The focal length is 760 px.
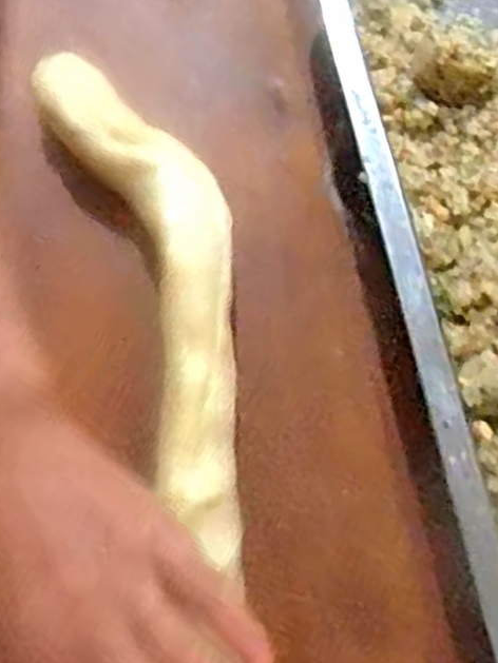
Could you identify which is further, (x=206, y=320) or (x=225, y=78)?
(x=225, y=78)

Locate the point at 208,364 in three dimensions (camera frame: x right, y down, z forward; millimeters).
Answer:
(-18, 13, 327)

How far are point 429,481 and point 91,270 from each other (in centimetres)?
17.9

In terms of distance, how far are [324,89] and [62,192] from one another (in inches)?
5.81

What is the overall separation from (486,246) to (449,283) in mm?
23

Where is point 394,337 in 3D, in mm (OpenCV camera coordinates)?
(65, 1, 353)

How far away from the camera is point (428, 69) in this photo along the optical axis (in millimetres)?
359

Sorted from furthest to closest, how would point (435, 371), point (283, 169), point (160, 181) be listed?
point (283, 169) → point (160, 181) → point (435, 371)

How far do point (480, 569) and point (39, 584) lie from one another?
15.7cm

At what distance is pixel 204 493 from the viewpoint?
0.31m

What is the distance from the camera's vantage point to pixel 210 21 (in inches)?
15.97

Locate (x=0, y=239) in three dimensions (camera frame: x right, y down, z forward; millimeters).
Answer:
(-120, -45, 357)

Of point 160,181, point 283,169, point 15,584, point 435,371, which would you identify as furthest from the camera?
point 283,169

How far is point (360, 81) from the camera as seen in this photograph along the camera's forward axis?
0.34 metres

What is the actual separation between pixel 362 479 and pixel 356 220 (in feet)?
0.40

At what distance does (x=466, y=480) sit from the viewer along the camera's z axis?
29.9 cm

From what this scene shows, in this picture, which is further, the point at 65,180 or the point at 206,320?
the point at 65,180

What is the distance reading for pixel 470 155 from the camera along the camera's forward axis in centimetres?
35.6

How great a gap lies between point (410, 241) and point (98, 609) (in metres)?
0.19

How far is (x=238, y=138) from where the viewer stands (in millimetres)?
398

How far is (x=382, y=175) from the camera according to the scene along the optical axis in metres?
0.33

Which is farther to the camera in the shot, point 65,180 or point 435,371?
point 65,180

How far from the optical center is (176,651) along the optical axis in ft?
0.88
